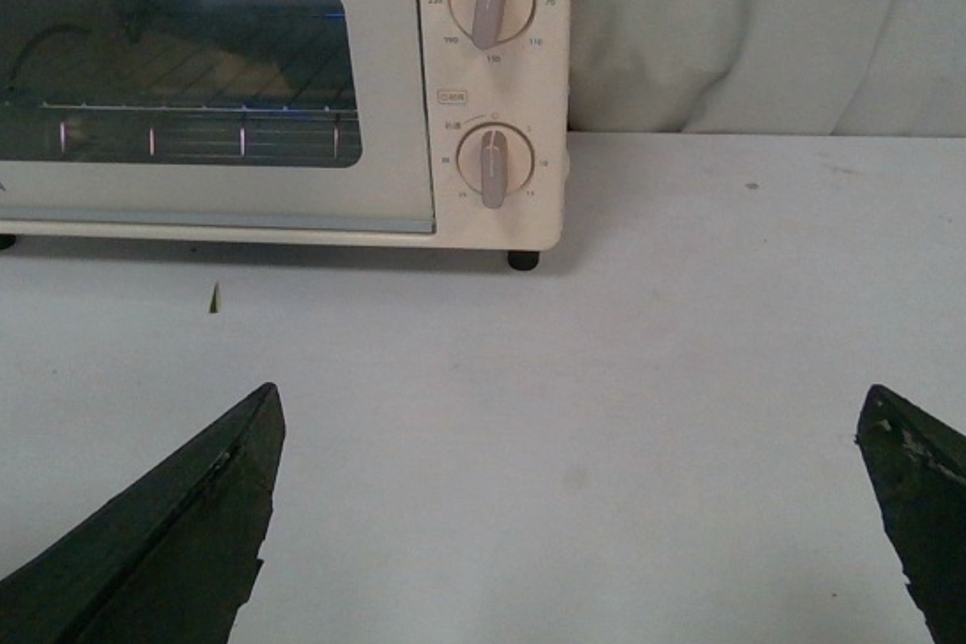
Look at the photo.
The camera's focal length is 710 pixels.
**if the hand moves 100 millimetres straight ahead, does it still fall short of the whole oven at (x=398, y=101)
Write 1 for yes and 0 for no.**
1

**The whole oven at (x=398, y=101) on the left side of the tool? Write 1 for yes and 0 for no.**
1

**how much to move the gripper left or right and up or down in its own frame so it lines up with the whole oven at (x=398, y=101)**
left: 55 millimetres and down: 36 millimetres

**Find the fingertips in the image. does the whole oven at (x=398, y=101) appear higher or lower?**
higher

